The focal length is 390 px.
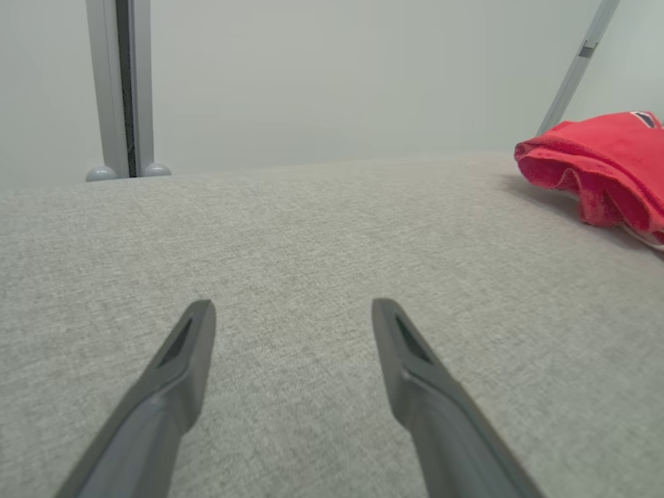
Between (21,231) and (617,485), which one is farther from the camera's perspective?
(21,231)

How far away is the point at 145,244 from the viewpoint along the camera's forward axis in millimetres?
172

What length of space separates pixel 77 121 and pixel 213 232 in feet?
1.339

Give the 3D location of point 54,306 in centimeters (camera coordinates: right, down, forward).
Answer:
(-9.8, 2.0, 12.9)

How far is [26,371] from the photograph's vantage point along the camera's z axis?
4.13 inches

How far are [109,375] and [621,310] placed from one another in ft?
0.736

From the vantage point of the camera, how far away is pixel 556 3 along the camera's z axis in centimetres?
83.4

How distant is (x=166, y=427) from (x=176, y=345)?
2.1 cm

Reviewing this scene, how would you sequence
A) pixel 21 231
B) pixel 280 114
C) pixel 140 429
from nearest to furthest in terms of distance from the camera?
1. pixel 140 429
2. pixel 21 231
3. pixel 280 114

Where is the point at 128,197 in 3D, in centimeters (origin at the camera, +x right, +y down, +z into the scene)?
(-11.4, -2.9, 21.5)

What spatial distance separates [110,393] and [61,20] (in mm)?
479

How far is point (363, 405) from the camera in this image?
11.8cm

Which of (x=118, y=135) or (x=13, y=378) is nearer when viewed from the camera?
(x=13, y=378)

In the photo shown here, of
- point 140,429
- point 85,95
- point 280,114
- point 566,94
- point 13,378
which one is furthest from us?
point 566,94

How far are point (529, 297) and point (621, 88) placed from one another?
1.268 m

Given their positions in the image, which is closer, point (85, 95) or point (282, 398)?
point (282, 398)

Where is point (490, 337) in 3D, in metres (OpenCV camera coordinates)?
(0.063, 0.035, 0.156)

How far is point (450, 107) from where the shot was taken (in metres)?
0.834

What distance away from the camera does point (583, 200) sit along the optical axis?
0.938 ft

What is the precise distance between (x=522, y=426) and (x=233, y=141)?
57.7 centimetres

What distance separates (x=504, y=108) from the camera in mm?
936

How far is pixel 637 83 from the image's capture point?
1.108m

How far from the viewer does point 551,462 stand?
114mm
